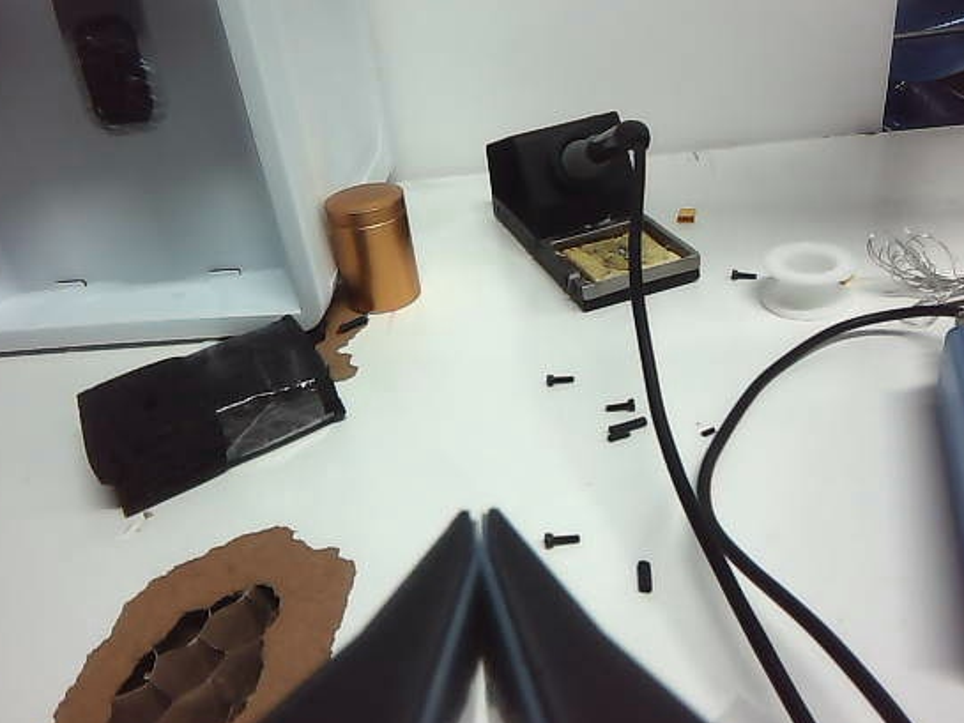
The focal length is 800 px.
How wide do my fingers need to spread to hold the copper can? Reply in plain English.

I'd say 4.4 cm.

In this picture, how far from the camera is the copper can? Reply in plain English.

Roughly 44.7 cm.

